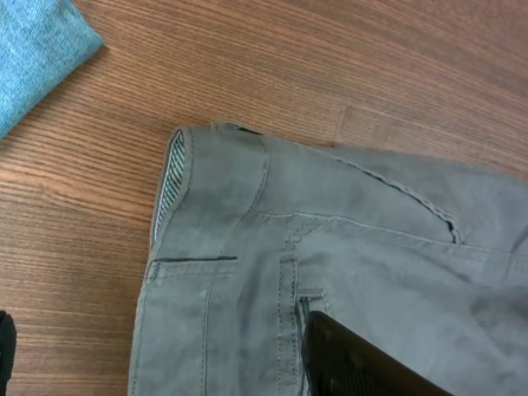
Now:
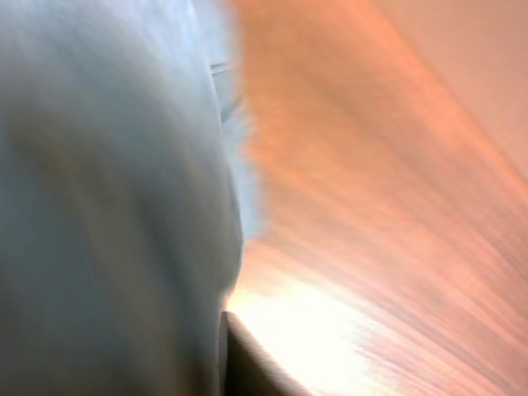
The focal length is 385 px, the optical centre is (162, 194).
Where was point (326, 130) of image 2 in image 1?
out of view
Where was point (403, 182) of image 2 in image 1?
out of view
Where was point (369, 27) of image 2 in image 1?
out of view
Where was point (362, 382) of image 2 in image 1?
on the gripper
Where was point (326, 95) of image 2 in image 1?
out of view
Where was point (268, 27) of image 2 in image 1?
out of view
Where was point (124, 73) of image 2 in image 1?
out of view
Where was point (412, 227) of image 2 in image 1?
out of view
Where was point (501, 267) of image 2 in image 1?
out of view
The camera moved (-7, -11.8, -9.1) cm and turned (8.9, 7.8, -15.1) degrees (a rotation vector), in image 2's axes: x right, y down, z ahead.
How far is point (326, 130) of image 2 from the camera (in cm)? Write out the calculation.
Match in image 1: out of view, so can't triangulate
Depth by eye ~ 33.1 cm
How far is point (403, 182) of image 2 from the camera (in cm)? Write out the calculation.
Match in image 1: out of view, so can't triangulate
Depth by eye ~ 37.2 cm
